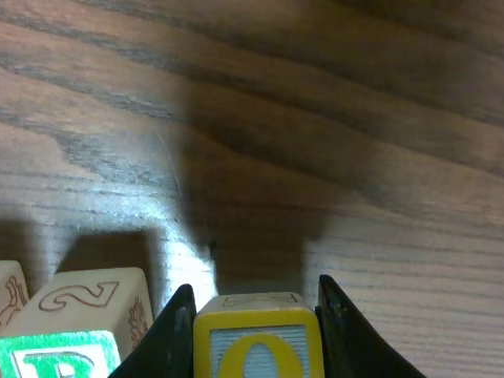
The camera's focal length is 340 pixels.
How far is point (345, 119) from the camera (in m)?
0.100
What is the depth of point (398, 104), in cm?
9.9
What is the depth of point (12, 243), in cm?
10.6
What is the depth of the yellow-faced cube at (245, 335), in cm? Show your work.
Actual size ~ 3.0 cm
Endpoints: (194, 335), (319, 335)
Apparent size = 319 - 194 = 125 px
Depth = focal length * actual size / apparent size = 340 * 3.0 / 125 = 8.2 cm
